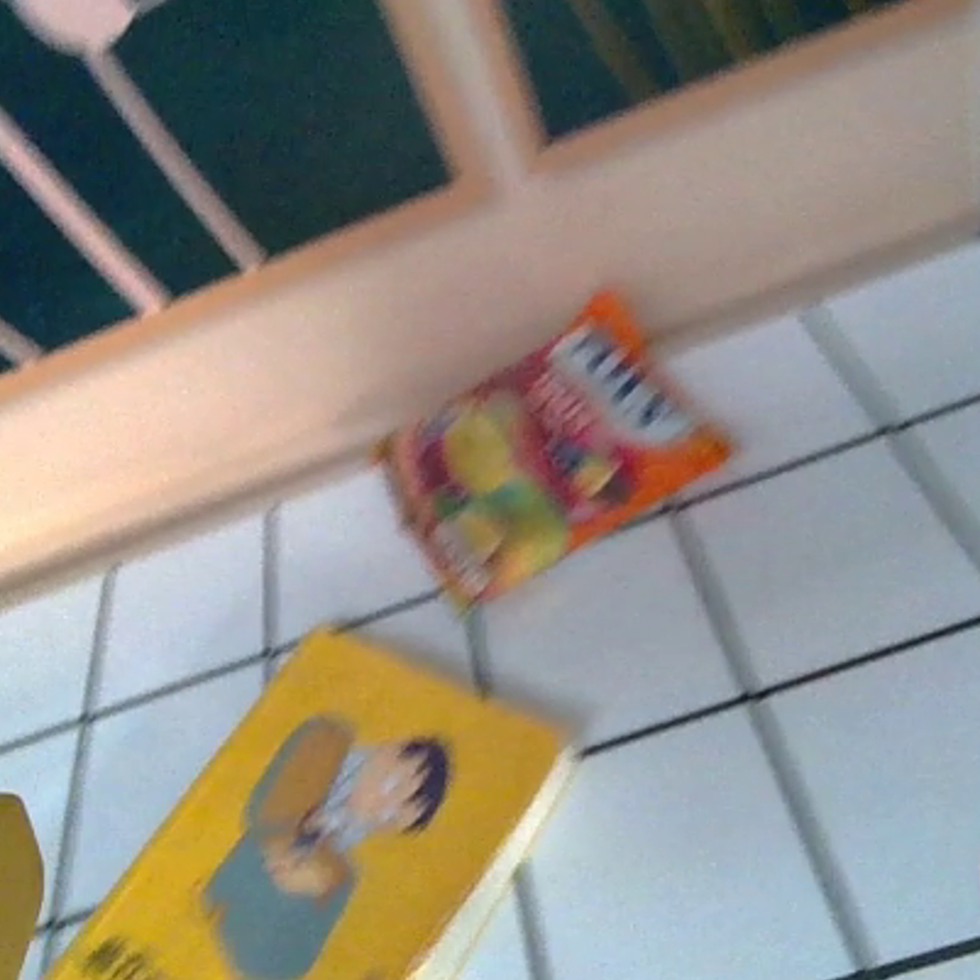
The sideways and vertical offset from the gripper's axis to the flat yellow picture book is 6.6 centimeters to the left and 21.4 centimeters down.
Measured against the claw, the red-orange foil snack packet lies right.
